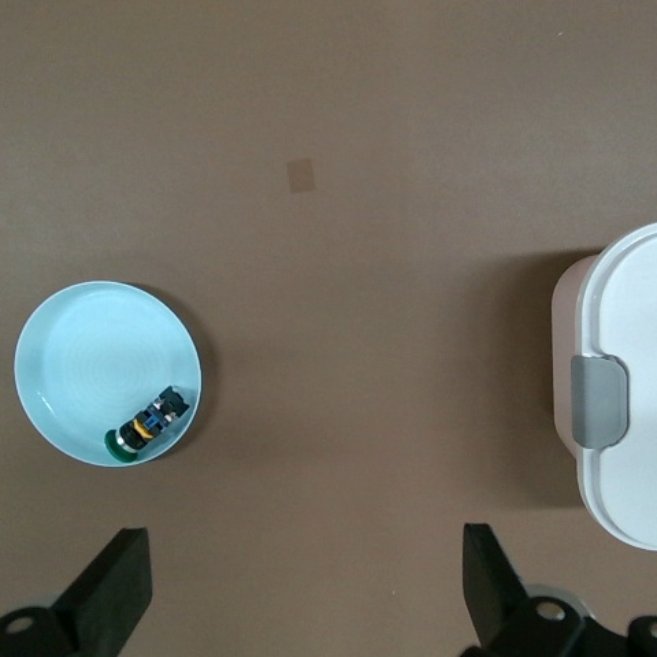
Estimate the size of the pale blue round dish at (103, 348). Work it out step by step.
Real span: about 18.5 cm
Edge pixels: (15, 374), (200, 374)
Span in pixels = 200 - 15 = 185 px
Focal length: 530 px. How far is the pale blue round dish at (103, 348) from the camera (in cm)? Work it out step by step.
Distance from the camera = focal length * real span / span in pixels = 530 * 18.5 / 185 = 53.0 cm
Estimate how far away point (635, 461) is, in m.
0.367
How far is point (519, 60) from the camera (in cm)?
48.1
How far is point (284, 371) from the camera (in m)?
0.527
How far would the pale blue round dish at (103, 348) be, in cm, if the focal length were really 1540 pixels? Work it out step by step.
Distance from the camera = focal length * real span / span in pixels = 1540 * 18.5 / 185 = 154.0 cm
